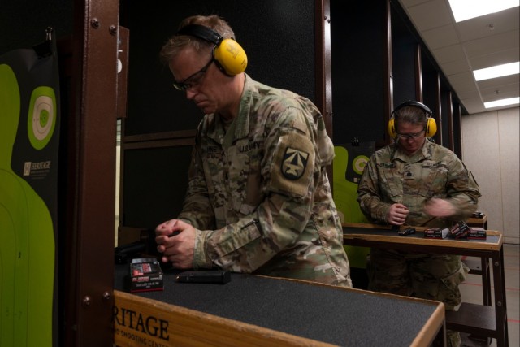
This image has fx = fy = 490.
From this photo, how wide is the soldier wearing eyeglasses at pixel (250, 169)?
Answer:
0.59 meters.
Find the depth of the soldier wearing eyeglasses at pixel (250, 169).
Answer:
1.45 meters.
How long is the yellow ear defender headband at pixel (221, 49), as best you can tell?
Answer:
0.21 meters.
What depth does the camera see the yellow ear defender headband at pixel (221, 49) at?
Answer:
1.44 meters.
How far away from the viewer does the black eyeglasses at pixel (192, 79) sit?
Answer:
1.49 meters.
